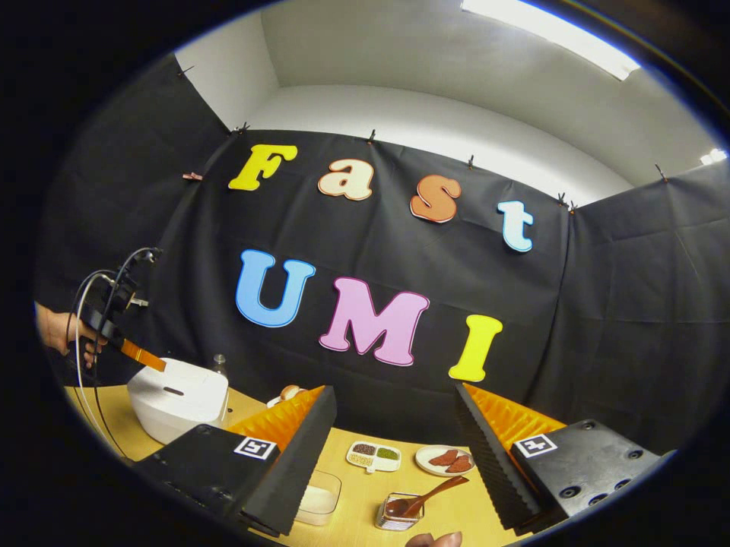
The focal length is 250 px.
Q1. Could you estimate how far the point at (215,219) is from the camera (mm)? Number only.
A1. 907

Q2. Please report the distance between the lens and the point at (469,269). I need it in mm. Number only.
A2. 895

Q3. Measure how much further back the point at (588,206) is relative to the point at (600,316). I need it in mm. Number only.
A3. 190

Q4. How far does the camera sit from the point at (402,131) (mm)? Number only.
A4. 1183

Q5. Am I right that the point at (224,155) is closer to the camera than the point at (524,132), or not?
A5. Yes.

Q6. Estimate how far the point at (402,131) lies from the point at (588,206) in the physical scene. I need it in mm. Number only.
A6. 1120

